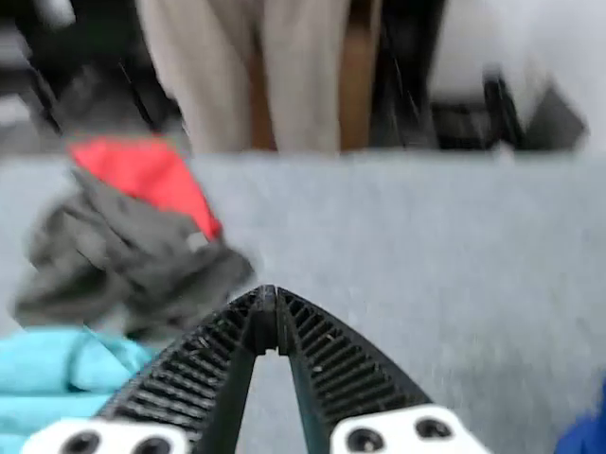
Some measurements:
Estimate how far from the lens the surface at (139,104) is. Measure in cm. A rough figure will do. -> About 168 cm.
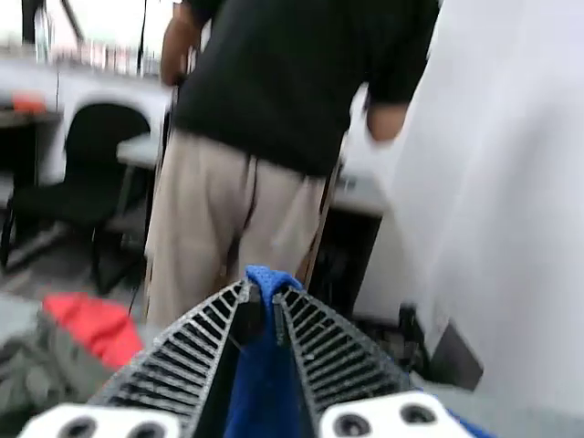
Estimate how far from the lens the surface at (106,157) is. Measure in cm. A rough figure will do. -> About 205 cm.
